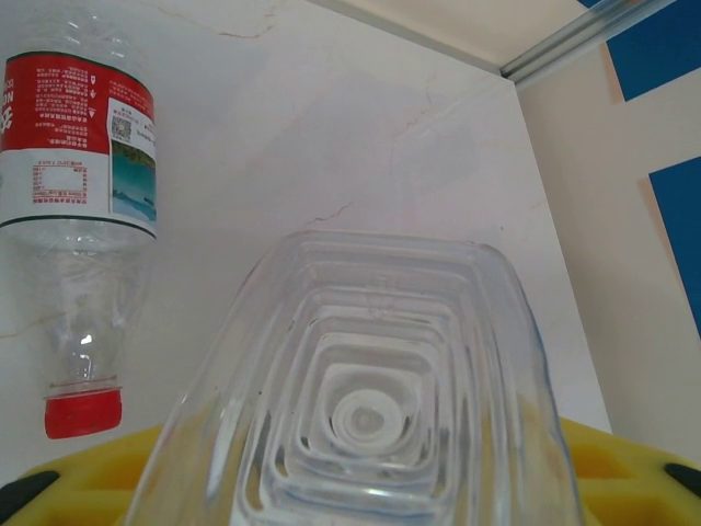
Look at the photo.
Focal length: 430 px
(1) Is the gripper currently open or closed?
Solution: Open, around a clear container
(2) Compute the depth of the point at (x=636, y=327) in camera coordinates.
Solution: About 62.8 centimetres from the camera.
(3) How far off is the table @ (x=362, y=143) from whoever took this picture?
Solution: About 42.8 centimetres from the camera.
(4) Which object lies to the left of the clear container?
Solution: A plastic bottle with a red cap
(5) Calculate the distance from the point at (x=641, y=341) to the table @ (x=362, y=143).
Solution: Close to 51.6 centimetres.
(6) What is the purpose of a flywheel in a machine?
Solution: A flywheel stores rotational energy and helps to keep the machine's speed steady.
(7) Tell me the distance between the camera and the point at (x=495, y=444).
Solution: Looks like 7.8 centimetres.
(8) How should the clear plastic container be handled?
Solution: Gently, to avoid crushing it
